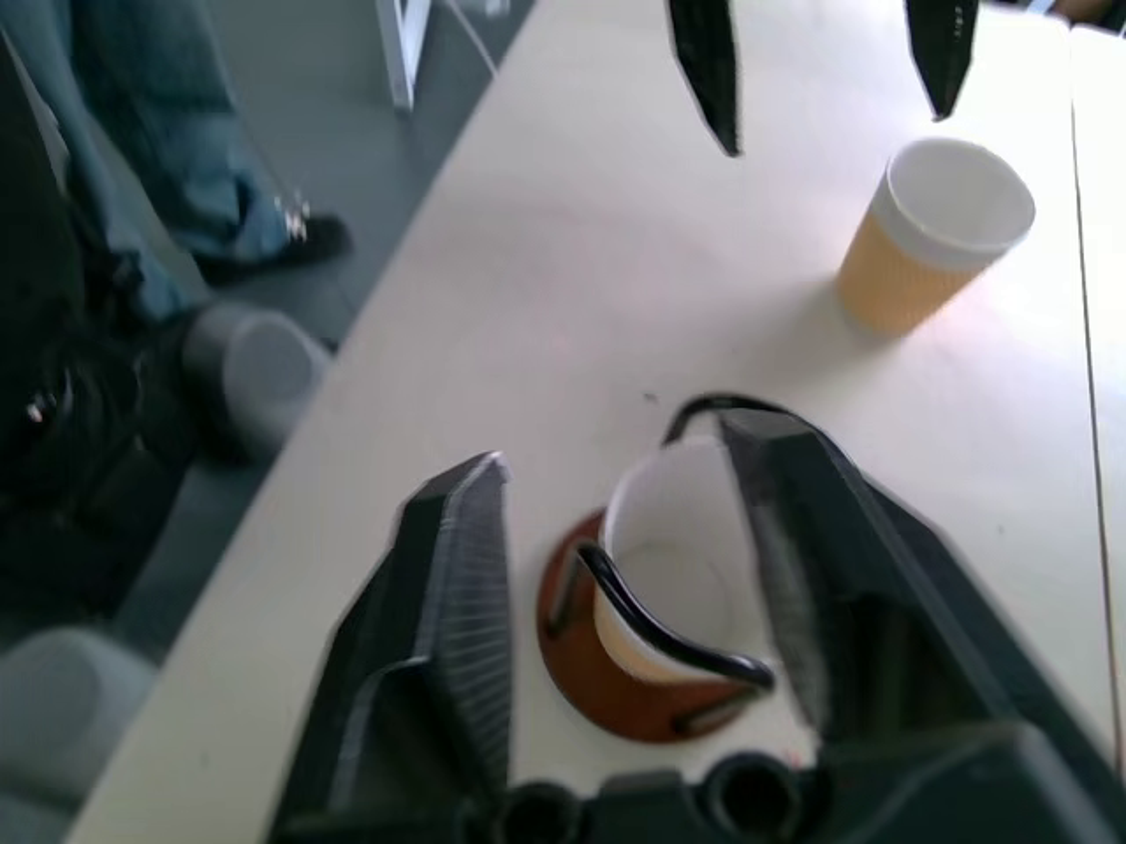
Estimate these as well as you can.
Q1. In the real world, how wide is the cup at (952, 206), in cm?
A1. I'd say 6.4cm.

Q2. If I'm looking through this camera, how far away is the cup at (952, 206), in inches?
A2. Approximately 13.1in.

